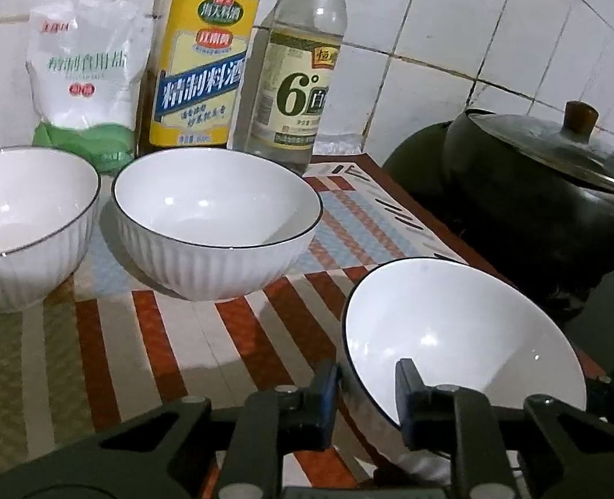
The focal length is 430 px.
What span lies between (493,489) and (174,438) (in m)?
0.059

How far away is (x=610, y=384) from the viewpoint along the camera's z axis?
17.0cm

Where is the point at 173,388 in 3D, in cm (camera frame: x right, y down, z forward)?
(-6.5, 6.4, 18.8)

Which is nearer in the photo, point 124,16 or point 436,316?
point 436,316

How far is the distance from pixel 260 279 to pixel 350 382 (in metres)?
0.088

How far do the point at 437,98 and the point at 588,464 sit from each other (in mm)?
534

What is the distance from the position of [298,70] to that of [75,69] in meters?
0.192

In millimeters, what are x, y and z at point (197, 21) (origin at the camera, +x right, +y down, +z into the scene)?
(-88, -172, 286)

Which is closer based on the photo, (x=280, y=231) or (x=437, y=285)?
(x=437, y=285)

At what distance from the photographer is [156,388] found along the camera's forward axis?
7.30 inches

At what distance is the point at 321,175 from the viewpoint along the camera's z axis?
440 mm

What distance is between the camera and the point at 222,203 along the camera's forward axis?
11.16 inches

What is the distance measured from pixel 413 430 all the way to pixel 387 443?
4.3 cm

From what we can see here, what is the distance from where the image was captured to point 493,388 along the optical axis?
0.194 metres

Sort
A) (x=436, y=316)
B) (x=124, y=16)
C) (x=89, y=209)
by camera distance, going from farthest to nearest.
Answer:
1. (x=124, y=16)
2. (x=436, y=316)
3. (x=89, y=209)

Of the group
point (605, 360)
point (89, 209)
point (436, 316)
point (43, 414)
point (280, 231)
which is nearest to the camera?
point (43, 414)

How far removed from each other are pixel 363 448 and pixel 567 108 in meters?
0.423

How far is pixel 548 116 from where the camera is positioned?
64.3cm

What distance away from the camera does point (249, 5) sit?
0.300 meters

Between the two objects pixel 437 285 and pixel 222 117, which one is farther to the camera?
pixel 222 117

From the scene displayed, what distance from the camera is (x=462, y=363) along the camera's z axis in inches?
8.17

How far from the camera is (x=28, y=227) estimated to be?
0.230 meters

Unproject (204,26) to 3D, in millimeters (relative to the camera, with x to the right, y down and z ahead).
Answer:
(-83, -170, 292)
